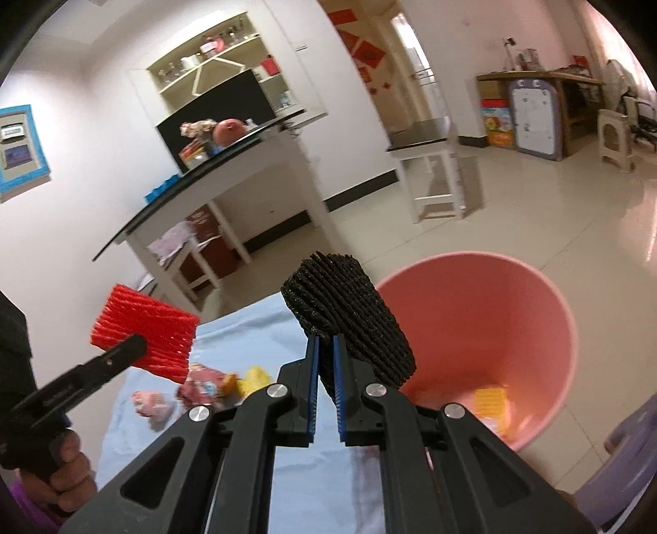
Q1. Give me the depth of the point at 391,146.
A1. About 113.5cm.

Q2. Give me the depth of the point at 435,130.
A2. About 115.0cm.

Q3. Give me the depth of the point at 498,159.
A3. About 160.3cm.

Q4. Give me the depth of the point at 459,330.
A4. About 31.0cm.

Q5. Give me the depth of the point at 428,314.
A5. About 29.8cm.

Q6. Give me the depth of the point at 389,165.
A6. About 190.8cm.

